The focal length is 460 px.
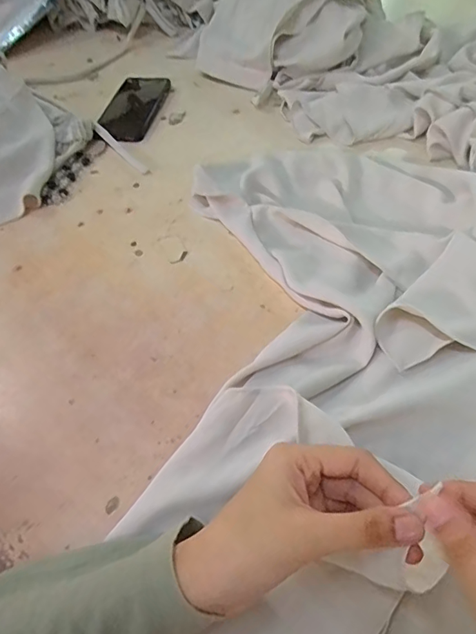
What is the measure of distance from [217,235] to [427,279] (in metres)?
0.224

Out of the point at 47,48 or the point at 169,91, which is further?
the point at 47,48

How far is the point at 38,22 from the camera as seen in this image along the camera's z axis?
775 mm

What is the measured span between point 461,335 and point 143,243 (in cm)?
33.5

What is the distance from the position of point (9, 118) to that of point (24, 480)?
1.543ft

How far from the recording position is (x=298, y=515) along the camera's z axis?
230mm

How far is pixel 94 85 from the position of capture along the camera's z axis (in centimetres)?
72.0

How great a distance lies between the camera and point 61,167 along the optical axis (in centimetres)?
58.5

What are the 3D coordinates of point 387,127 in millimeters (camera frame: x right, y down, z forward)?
(192, -243, 584)

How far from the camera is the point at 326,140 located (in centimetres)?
60.3

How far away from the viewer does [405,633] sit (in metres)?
0.285

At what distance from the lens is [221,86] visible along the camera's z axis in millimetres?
692

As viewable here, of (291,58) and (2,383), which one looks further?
(291,58)

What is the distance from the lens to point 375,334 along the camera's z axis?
38.9cm

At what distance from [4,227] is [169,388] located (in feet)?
1.027

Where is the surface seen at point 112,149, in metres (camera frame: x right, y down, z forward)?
(-0.169, -0.227, 0.616)

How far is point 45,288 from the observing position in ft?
1.580

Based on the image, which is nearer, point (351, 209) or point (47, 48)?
point (351, 209)

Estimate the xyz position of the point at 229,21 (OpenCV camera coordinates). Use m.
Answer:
(-0.013, -0.453, 0.699)

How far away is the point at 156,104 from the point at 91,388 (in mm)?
466

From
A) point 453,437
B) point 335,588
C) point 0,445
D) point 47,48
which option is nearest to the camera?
point 335,588

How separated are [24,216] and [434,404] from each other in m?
0.491

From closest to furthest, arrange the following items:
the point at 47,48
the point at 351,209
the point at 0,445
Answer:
the point at 0,445
the point at 351,209
the point at 47,48
